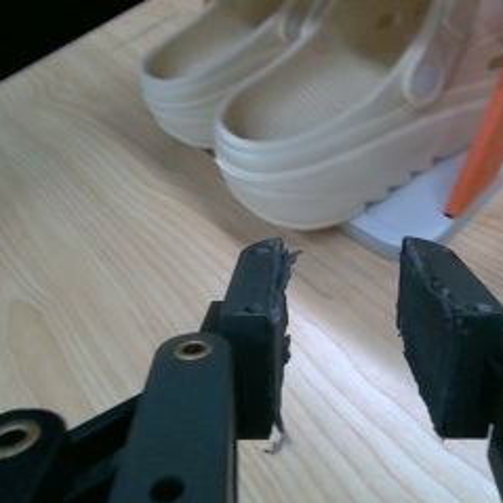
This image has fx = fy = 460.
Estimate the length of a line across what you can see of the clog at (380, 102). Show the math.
Physical size ≈ 9.7 cm
Opposite edges: (315, 30), (432, 159)
Size in the image = √((432 - 315)² + (159 - 30)²) = 174 px
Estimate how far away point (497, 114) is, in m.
0.200
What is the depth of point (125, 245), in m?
0.284
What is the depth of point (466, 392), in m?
0.081
